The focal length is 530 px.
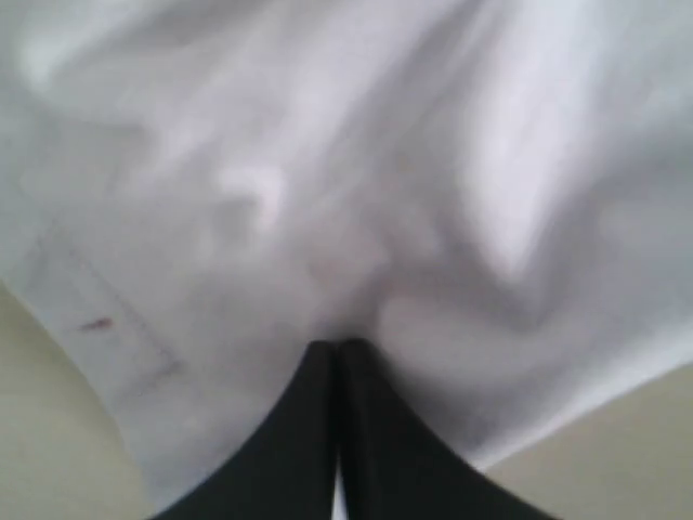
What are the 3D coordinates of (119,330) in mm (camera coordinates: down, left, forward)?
(22, 52, 124)

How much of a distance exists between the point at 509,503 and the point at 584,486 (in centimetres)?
6.2

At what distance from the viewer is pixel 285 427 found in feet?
0.27

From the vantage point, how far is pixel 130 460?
13.2cm

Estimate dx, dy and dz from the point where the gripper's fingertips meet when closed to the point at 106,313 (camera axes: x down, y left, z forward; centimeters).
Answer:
(-1.6, 5.7, 0.4)

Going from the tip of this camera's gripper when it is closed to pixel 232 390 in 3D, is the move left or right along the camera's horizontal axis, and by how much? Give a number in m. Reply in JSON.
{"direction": "left", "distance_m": 0.028}

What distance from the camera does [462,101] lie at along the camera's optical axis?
9.8cm

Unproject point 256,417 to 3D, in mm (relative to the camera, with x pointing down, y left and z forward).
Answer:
(42, 21, 126)

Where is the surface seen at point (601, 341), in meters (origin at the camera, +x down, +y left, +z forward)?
(0.020, -0.049, 0.103)

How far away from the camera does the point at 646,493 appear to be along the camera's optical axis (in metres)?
0.11

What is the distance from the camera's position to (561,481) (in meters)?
0.11

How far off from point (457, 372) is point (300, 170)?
2.07 inches

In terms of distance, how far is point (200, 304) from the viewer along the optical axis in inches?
4.73

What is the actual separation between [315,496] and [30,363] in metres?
0.10

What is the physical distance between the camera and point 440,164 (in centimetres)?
10.2

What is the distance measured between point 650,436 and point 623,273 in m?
0.03

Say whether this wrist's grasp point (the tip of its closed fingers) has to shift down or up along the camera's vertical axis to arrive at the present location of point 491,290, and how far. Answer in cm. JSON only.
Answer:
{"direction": "up", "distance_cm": 2.3}

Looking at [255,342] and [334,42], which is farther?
[255,342]

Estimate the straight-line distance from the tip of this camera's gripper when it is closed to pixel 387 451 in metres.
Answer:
0.05

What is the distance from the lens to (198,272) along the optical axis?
11.7cm

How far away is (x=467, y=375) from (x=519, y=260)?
0.085 ft

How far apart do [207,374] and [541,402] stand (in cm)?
7.4

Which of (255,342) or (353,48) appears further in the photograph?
(255,342)

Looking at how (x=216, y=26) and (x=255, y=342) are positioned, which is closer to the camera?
(x=216, y=26)

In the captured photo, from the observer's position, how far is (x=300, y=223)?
4.39 inches
